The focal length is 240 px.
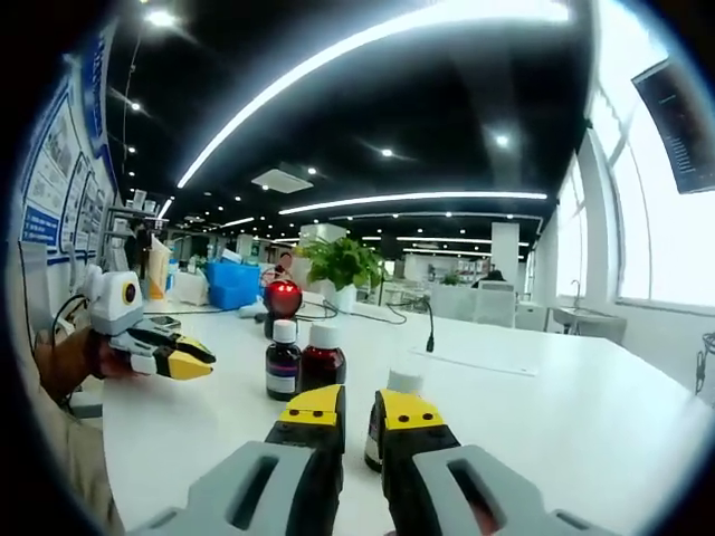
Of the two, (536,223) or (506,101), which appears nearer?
(506,101)

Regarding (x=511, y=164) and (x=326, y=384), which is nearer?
(x=326, y=384)

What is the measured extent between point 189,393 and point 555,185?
15.181 feet

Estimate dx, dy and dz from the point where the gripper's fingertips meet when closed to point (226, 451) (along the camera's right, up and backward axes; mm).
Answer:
(-136, -99, -6)

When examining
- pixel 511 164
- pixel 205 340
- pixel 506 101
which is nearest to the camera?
pixel 205 340

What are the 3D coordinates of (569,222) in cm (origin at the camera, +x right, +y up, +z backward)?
(303.4, 80.4, -256.8)

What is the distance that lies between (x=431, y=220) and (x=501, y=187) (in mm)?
1922

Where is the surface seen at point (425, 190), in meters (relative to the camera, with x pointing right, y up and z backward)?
(1.027, 1.574, -4.080)

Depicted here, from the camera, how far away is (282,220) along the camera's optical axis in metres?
5.251

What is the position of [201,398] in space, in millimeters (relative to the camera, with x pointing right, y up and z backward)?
(-202, -147, -202)

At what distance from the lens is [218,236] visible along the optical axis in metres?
5.235

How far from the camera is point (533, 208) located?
3.812 m

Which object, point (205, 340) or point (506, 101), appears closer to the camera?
point (205, 340)

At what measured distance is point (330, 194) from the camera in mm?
4692

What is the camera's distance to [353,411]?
0.255m

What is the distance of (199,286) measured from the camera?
0.636m

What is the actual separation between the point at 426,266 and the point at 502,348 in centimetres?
453.6

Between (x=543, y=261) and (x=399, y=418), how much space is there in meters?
5.593

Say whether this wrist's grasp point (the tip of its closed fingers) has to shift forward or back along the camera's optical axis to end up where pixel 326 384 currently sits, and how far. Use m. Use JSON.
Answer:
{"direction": "forward", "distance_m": 0.075}

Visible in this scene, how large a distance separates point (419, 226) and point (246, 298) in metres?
4.924

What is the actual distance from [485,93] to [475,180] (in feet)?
6.074

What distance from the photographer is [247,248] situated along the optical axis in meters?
4.957

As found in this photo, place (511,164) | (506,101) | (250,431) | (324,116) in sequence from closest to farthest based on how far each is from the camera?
(250,431) → (506,101) → (324,116) → (511,164)

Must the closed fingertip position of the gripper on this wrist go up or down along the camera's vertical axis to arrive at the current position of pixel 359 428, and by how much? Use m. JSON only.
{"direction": "down", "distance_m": 0.111}

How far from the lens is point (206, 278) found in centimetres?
66.5

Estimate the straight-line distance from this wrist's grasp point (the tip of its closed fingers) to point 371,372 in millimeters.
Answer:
283

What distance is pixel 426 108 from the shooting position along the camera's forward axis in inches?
85.80
